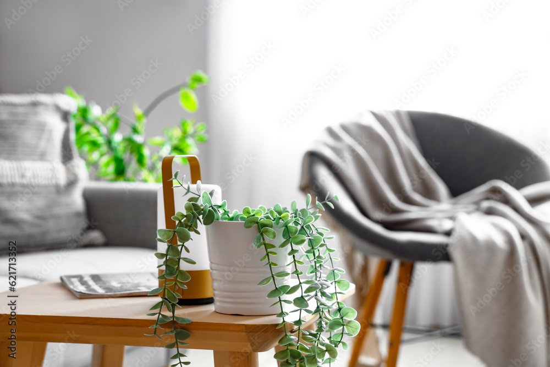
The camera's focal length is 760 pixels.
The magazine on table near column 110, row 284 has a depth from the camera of 132 centimeters.
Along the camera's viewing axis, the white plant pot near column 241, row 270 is 114 centimeters out.
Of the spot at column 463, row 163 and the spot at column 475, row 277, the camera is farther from the spot at column 463, row 163.
